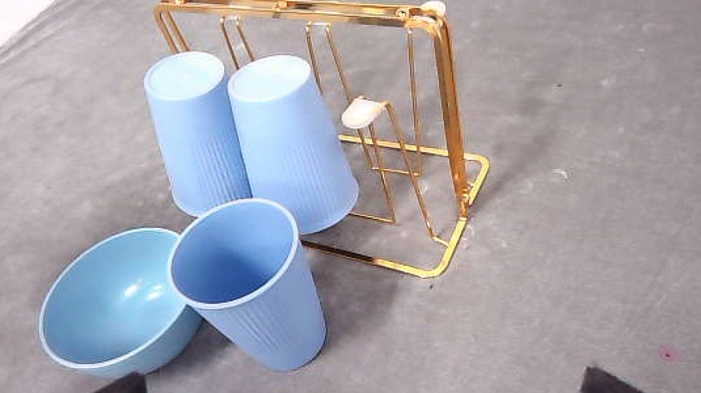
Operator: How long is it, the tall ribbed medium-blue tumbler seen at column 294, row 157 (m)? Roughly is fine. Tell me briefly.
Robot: About 0.13 m, I think.
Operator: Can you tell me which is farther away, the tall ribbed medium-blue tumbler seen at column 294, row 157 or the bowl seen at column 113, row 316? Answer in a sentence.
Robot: The bowl sits farther back.
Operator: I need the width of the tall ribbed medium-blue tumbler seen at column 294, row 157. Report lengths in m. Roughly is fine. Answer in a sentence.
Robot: I'd say 0.07 m.
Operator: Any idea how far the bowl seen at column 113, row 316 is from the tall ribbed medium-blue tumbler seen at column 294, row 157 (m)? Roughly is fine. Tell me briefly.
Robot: Looks like 0.20 m.
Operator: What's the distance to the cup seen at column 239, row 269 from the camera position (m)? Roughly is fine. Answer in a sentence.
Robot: The depth is 0.40 m.
